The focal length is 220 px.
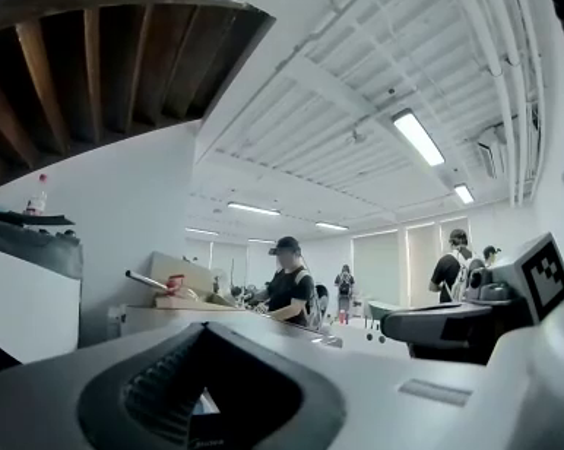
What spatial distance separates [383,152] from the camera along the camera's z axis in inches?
121.51

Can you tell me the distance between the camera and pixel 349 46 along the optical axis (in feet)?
4.923

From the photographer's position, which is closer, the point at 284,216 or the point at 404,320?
the point at 404,320

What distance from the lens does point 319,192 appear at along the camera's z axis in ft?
14.518

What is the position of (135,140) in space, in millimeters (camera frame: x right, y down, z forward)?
(-1243, -755, 1555)

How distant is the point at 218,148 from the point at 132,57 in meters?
2.049

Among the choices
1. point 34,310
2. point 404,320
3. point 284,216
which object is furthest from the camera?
point 284,216

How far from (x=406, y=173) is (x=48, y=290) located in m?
4.354

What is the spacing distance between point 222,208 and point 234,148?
217.5 cm

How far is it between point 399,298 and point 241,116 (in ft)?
19.763

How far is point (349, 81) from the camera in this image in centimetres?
187.8

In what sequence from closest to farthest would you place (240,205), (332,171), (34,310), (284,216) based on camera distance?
(34,310) < (332,171) < (240,205) < (284,216)

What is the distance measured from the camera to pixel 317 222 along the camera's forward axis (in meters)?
6.374

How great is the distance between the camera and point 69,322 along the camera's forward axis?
35.7 cm

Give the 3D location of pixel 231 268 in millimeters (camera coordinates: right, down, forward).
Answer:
(-1358, 1217, 6007)

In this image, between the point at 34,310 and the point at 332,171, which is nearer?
the point at 34,310

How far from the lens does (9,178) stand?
2.590ft

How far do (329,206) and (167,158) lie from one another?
4138 millimetres

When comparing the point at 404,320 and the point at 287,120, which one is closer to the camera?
the point at 404,320

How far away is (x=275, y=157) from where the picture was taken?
3.203 metres

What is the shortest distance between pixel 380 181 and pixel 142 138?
12.670 feet

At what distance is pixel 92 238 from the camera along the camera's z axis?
4.154 ft

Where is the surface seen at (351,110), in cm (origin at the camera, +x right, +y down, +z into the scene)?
(69.1, -104.1, 198.8)
